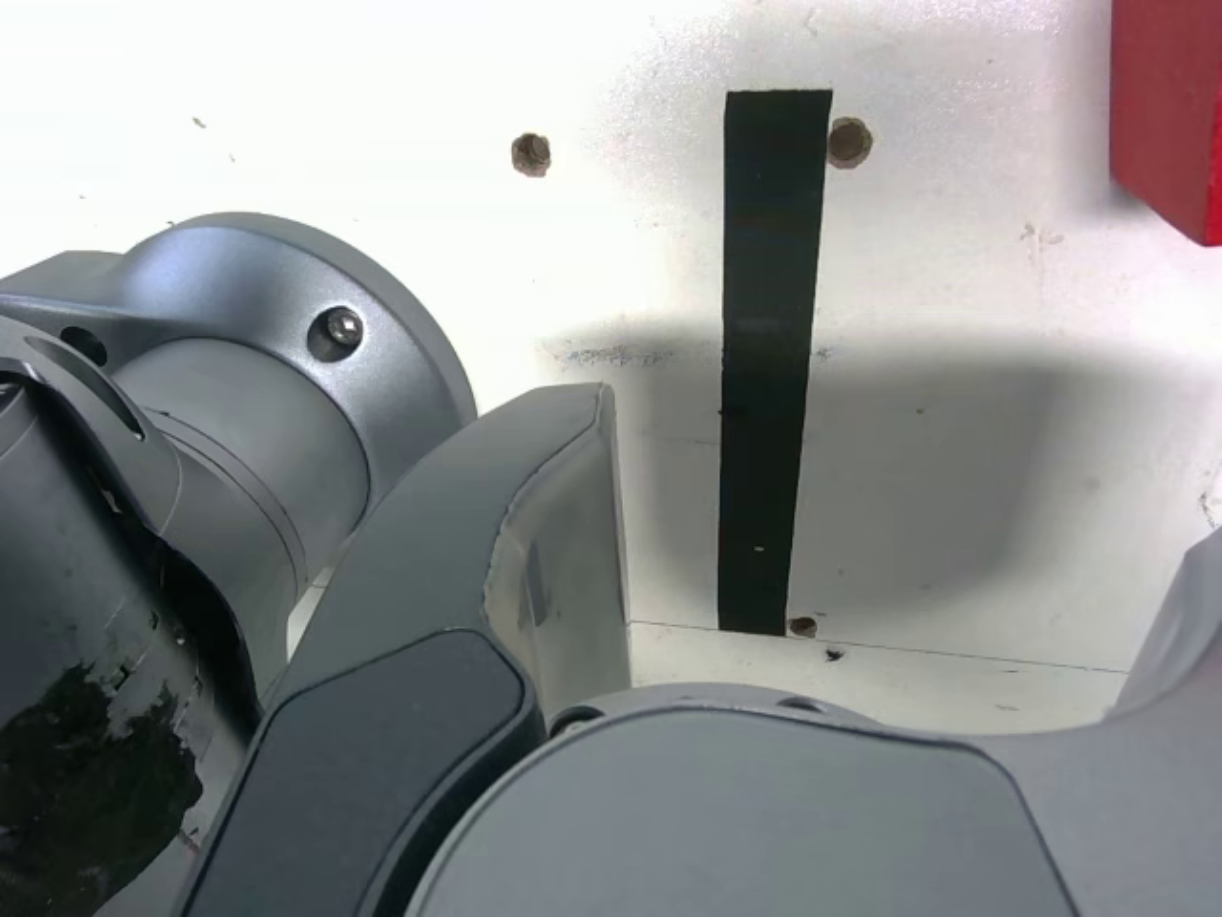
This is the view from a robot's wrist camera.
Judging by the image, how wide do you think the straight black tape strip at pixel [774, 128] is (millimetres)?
19

